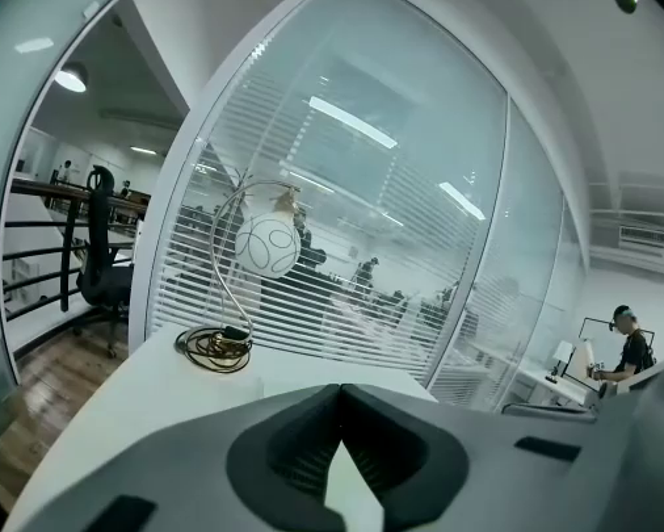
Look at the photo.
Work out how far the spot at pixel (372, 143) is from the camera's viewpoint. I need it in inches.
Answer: 21.6 inches
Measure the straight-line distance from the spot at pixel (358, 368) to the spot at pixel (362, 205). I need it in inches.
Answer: 19.3 inches
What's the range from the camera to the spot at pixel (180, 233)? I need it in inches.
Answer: 16.9 inches
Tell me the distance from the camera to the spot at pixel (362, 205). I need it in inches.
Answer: 22.2 inches
